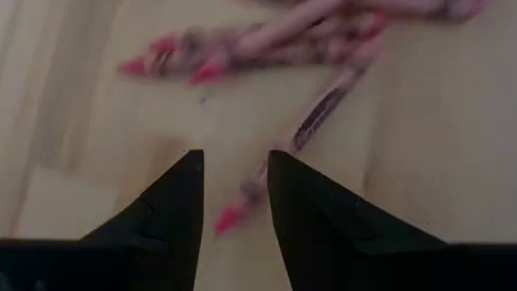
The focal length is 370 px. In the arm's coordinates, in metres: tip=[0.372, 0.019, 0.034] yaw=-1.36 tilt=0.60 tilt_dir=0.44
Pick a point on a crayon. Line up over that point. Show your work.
Crayon: pixel (292, 140)
Going straight down, the gripper lands at: (246, 175)
Error right in the picture ≈ 0.018 m
Error up in the picture ≈ 0.013 m
Picture right, in the arm's axes = (cos(yaw), sin(yaw)) = (cos(-1.36), sin(-1.36)) = (0.209, -0.978)
Picture up, in the arm's axes = (-sin(yaw), cos(yaw)) = (0.978, 0.209)
Move = error right × picture right + error up × picture up = 0.018 × (0.209, -0.978) + 0.013 × (0.978, 0.209) = (0.016, -0.015) m
Goal = tip + move = (0.372, 0.019) + (0.016, -0.015) = (0.388, 0.004) m
Distance to move = √(0.016² + (-0.015)²) = 0.022 m
Lined up already (within 0.02 m)? 0.022 ≥ 0.02, so no
